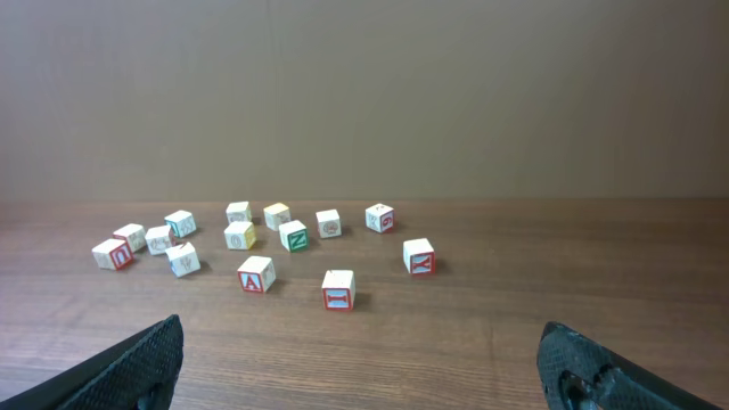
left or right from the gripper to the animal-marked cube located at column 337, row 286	left
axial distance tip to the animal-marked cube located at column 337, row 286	9.3 in
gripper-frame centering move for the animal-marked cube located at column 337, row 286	left 1.0 in and down 6.3 in
